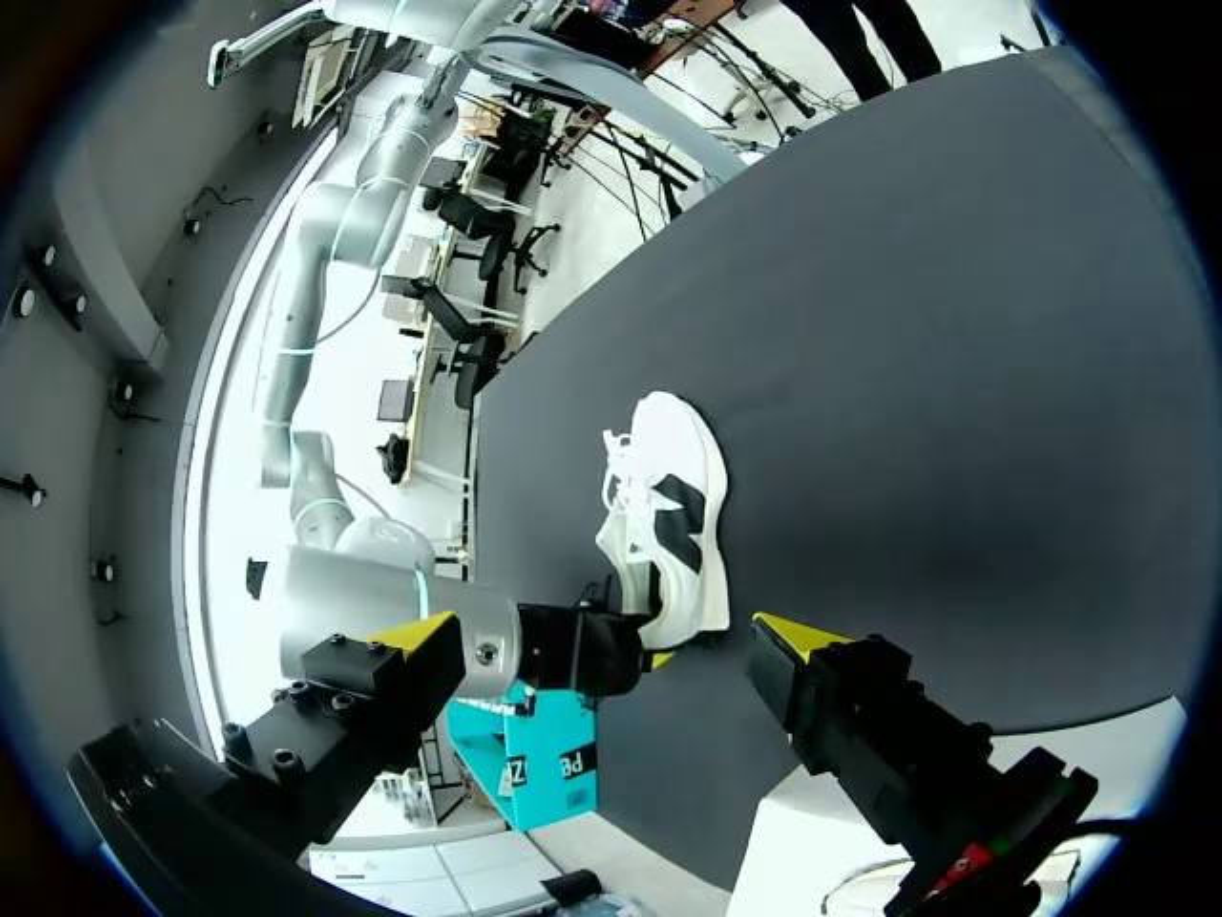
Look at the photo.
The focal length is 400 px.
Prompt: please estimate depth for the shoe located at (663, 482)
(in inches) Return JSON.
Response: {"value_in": 17.2}

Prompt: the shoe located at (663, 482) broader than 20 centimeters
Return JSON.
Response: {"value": false}

